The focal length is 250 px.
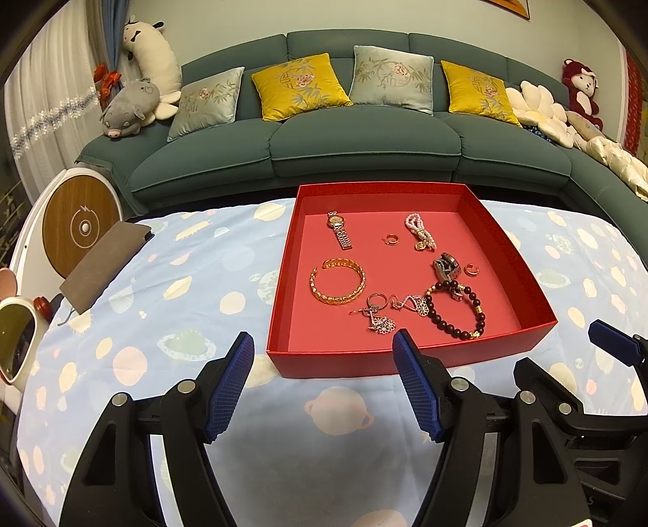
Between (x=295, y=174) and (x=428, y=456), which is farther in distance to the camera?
(x=295, y=174)

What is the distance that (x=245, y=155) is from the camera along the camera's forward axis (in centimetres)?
80.1

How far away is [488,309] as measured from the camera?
21.7cm

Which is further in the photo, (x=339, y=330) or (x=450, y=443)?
(x=339, y=330)

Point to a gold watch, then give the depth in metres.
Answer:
[339,230], 0.316 metres

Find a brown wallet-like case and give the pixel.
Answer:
(103, 264)

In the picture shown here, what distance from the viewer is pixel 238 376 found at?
9.1 centimetres

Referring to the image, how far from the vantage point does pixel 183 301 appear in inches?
10.17

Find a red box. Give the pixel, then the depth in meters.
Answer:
[336,367], 0.171 meters

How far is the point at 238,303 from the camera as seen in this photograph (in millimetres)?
253

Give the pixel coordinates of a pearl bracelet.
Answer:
(420,231)

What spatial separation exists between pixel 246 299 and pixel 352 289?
11.2 cm

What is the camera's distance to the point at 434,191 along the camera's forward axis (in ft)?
1.040

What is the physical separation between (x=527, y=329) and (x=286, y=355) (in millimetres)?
182

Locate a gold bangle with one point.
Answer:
(338, 281)

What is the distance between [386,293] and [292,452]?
0.557 ft

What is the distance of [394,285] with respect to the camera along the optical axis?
253 millimetres

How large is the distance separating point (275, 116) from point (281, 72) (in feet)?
0.926

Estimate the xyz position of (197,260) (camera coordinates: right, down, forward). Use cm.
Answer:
(-17.0, -1.6, 30.3)

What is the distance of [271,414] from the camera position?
17.1 cm

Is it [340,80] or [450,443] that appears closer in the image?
[450,443]

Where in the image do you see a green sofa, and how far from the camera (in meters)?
(324, 142), 0.774 meters

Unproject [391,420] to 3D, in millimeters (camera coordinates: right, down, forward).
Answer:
(50, 112, 161)
